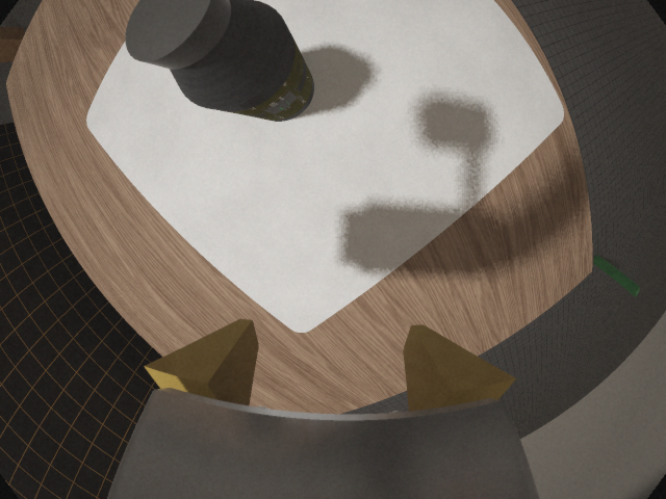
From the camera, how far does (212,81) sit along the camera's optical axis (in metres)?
0.065

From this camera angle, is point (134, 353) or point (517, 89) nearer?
point (517, 89)

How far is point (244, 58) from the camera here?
62mm

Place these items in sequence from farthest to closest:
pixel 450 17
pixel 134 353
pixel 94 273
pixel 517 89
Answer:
pixel 134 353, pixel 94 273, pixel 517 89, pixel 450 17

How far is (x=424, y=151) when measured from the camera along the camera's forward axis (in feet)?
0.590

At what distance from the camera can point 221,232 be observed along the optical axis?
215mm

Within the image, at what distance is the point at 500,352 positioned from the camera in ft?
3.978

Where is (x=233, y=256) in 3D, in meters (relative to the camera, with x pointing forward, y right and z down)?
(0.225, -0.095, 0.006)

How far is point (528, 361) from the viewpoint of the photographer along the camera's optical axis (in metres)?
1.276

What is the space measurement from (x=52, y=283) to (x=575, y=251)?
83.4 centimetres

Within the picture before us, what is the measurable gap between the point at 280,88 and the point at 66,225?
1.289ft

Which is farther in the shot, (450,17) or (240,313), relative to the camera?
(240,313)

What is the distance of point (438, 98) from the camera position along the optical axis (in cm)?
16.0

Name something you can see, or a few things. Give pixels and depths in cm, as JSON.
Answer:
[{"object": "bottle", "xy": [234, 62], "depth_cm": 6.1}]

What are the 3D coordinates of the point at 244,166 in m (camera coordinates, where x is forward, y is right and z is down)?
(0.189, -0.073, -0.068)

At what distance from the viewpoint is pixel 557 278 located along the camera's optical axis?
228 millimetres

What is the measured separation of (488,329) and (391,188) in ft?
0.722

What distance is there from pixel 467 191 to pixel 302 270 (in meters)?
0.166
